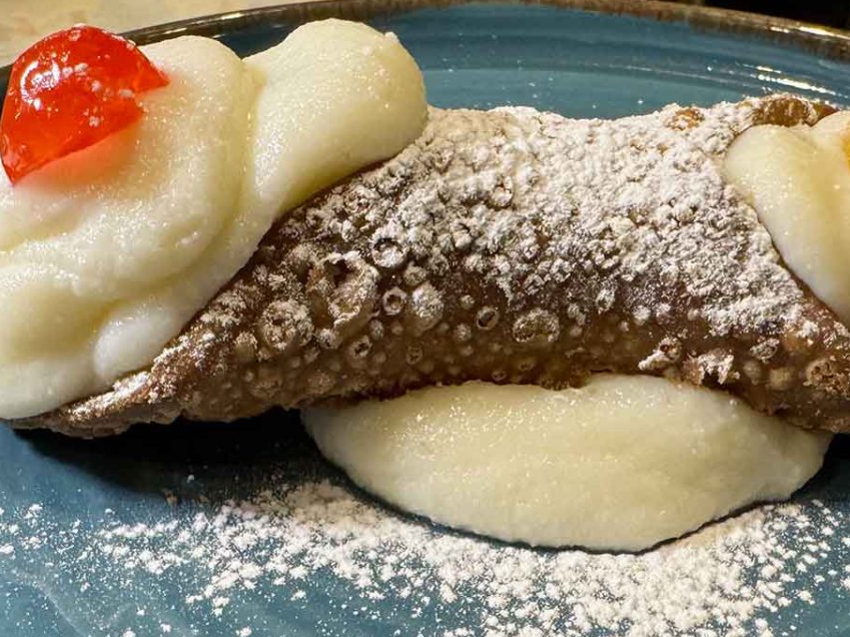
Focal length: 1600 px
Using depth, how far is the spot at pixel (699,408) from the piped cream swirl at pixel (157,209), in cm? Use a full sentence.
Answer: The estimated distance from the piped cream swirl at pixel (157,209) to the spot at pixel (699,408) is 7.4 centimeters.
I'd like to know the distance between the red candied cherry at pixel (71,96) and the golden brown crust at pixel (537,288). Give it in cm. Use a full sentence.
Answer: Measured point to point, the red candied cherry at pixel (71,96) and the golden brown crust at pixel (537,288) are 6.3 centimeters apart.
How far does the camera sit from the cream oozing from shell at pixel (569,460), in cm? Use a full sentence.
Answer: The cream oozing from shell at pixel (569,460) sits 20.8 centimeters from the camera.
